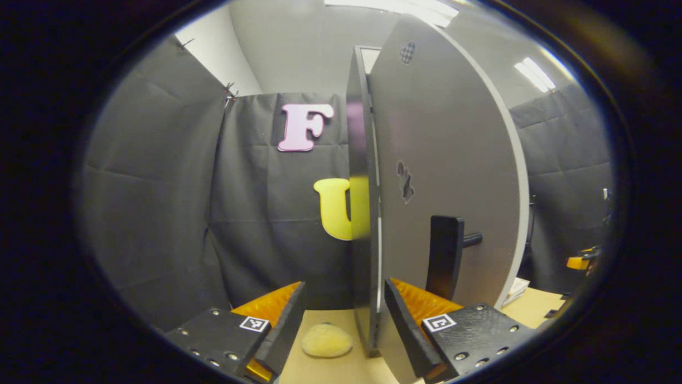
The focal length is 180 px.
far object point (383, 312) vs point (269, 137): Point (269, 137).
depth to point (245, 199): 71.4 centimetres.
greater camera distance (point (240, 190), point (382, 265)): Point (240, 190).
